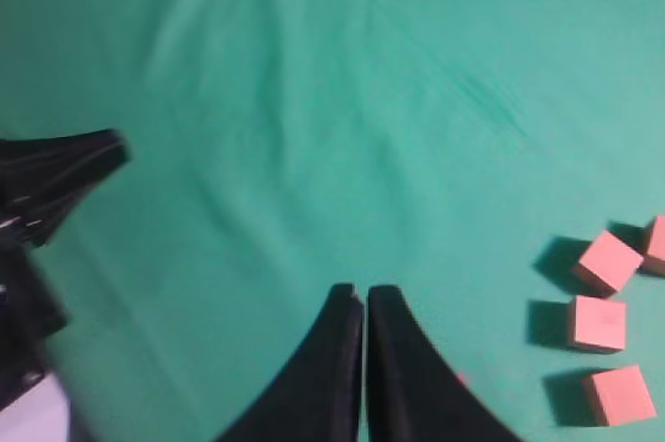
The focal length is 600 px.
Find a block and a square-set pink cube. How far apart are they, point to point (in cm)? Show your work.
Block: pixel (597, 320), depth: about 39.2 cm
Square-set pink cube: pixel (611, 262), depth: about 40.3 cm
Difference in the image plane: about 3.8 cm
Depth difference = 40.3 - 39.2 = 1.1 cm
Straight-line distance = sqrt(difference in the image plane^2 + depth difference^2) = sqrt(3.8^2 + 1.1^2) = 4.0 cm
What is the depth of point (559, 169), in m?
0.460
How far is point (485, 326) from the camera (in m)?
0.420
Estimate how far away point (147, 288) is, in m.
0.452
